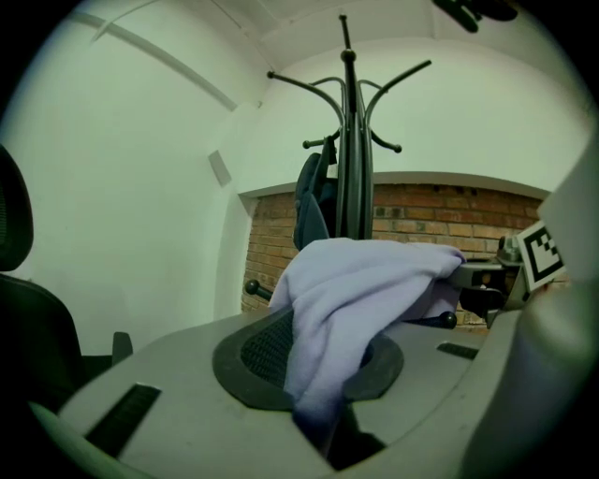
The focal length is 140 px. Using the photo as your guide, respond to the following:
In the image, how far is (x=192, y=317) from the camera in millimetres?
689

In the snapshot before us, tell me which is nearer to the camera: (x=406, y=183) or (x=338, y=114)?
(x=338, y=114)

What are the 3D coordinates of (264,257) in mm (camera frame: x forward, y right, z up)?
(834, -225, -120)

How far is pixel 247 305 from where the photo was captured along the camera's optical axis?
840 mm

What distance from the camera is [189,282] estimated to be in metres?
0.70

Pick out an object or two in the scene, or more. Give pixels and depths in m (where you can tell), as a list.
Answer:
- dark garment (313, 201): 0.178 m
- cloth (348, 309)

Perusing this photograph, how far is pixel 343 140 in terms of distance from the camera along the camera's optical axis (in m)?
0.21

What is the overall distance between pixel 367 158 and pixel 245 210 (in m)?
0.86

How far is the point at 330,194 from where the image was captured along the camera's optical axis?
225 millimetres

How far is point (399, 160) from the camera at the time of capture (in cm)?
40.9

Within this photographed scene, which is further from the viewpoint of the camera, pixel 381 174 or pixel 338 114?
pixel 381 174

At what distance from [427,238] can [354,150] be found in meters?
0.49

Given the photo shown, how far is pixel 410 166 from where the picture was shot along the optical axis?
388 mm

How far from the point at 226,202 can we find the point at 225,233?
0.19m

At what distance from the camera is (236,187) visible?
83.6 cm

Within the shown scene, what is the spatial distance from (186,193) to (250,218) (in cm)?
43.5

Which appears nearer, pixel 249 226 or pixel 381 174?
pixel 381 174

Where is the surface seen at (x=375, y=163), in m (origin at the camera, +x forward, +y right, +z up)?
(0.452, 0.274, 0.277)
